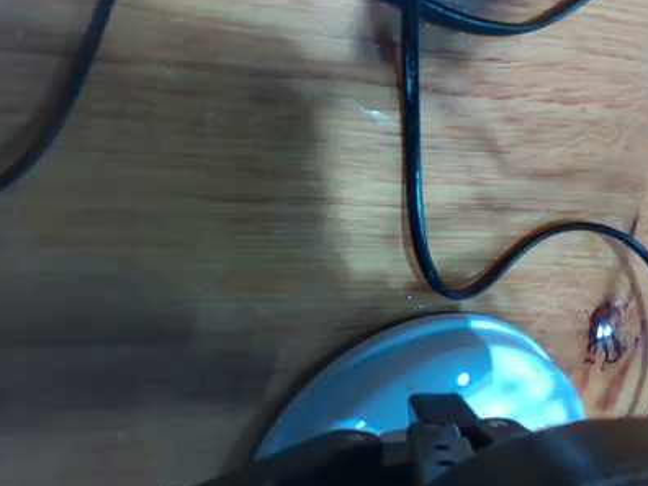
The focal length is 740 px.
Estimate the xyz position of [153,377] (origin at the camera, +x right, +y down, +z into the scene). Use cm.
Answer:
(-5.1, 4.0, 21.9)

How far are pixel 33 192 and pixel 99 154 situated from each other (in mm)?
19

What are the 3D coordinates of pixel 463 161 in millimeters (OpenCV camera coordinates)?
(47, -27, 247)

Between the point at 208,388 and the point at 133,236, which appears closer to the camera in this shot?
the point at 133,236

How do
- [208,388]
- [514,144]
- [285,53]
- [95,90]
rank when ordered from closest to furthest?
[95,90] < [285,53] < [208,388] < [514,144]

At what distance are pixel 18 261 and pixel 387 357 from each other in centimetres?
11.8

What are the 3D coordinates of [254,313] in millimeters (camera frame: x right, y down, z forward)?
(-22, 22, 229)

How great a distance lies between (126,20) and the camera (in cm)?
18.1

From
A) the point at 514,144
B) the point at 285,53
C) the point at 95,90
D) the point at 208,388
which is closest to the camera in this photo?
the point at 95,90

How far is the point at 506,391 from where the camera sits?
0.26 metres

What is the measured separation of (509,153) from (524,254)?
39 millimetres

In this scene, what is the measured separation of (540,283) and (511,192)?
4.4 cm

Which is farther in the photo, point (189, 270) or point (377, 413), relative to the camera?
point (377, 413)

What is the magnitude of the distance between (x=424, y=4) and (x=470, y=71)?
1.14 inches

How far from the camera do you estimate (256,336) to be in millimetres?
232

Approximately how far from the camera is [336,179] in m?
0.23

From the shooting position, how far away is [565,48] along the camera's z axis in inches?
9.90

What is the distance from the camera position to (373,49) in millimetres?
216

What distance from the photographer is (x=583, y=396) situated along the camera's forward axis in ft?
1.06

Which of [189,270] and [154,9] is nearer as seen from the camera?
[154,9]

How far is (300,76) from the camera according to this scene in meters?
0.21

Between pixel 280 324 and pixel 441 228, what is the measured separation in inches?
2.53

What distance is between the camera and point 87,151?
0.19 metres
